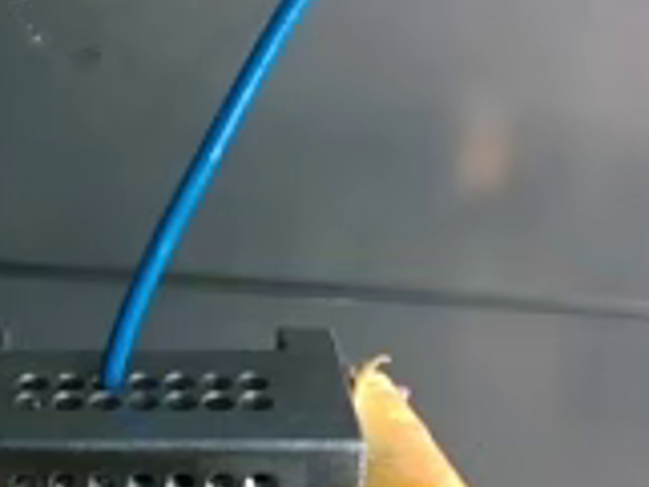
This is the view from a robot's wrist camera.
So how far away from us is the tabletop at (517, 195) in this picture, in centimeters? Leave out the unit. 27.0
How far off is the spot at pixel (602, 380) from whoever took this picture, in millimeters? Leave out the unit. 277
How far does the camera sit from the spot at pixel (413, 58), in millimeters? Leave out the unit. 266
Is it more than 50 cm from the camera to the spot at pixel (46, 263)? No.
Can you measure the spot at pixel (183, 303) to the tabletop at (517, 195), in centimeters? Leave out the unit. 7.9
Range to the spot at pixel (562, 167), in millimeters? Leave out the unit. 267
